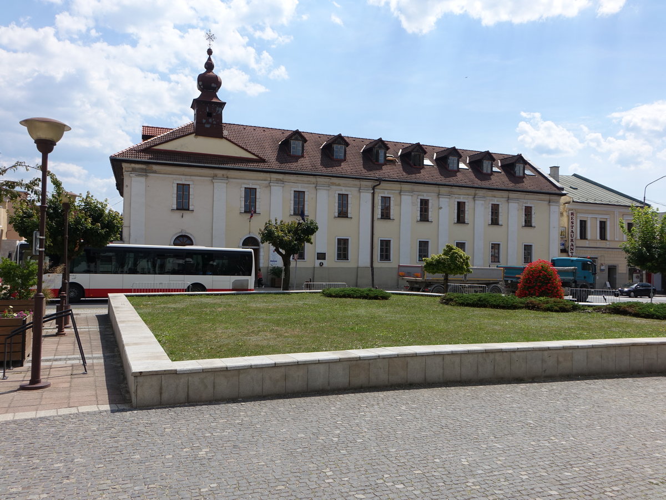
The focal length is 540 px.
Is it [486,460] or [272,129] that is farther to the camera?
[272,129]

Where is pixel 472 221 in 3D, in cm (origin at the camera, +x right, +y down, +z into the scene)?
(1132, -228, 4400)

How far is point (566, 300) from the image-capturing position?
61.9ft

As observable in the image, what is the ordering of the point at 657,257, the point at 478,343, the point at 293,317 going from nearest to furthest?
1. the point at 478,343
2. the point at 293,317
3. the point at 657,257

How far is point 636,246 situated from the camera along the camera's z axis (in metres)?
33.2

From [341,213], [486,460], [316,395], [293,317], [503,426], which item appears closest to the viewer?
[486,460]

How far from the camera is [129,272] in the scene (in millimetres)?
26984

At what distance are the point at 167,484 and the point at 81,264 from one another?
78.7 feet

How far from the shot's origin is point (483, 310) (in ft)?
57.7

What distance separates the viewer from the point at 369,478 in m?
4.82

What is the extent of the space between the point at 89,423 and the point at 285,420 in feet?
7.34

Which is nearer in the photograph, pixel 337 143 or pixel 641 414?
pixel 641 414

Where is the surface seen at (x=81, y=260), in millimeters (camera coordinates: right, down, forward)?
(-12083, 520, 25938)

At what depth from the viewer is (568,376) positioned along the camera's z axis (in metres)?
9.34

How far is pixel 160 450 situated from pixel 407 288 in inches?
1240

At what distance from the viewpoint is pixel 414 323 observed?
45.1ft

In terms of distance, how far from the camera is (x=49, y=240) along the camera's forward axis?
53.7ft

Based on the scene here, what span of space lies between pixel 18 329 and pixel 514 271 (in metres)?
34.0

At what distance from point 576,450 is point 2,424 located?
629 cm

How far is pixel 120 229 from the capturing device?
61.2 ft

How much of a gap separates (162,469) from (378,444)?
2.17m

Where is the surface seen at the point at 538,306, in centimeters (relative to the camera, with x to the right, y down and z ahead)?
(673, 186, 1769)

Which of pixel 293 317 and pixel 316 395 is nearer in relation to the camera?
pixel 316 395
